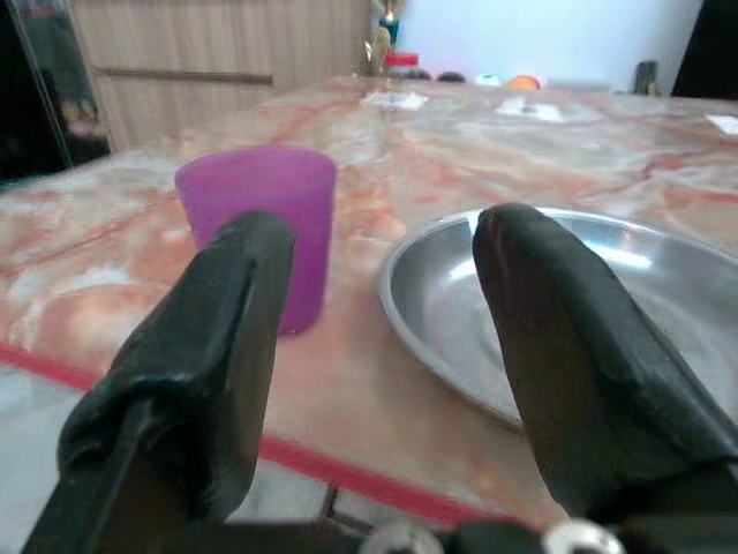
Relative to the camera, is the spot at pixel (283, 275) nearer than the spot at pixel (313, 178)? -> Yes
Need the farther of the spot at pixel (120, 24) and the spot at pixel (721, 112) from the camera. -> In terms of distance to the camera, between the spot at pixel (120, 24) and the spot at pixel (721, 112) the larger belongs to the spot at pixel (120, 24).
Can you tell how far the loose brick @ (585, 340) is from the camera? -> This photo doesn't show any loose brick.
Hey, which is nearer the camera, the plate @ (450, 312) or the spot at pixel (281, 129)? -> Looking at the plate @ (450, 312) and the spot at pixel (281, 129), the camera sits closer to the plate @ (450, 312).
